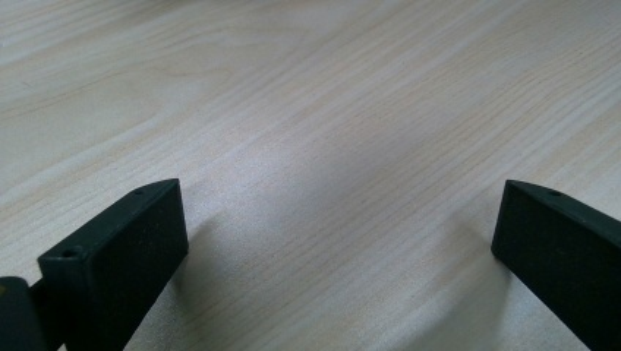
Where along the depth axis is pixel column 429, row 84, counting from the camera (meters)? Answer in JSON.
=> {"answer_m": 0.119}
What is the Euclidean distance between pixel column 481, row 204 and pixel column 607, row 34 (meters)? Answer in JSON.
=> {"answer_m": 0.107}
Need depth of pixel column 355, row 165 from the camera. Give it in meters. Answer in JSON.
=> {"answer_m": 0.102}
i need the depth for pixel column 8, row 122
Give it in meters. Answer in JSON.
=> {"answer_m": 0.106}
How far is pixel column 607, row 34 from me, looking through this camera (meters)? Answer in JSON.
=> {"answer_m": 0.134}
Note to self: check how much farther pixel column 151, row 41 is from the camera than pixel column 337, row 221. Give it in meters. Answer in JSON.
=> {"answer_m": 0.033}
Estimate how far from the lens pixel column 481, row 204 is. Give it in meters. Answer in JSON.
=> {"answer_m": 0.097}
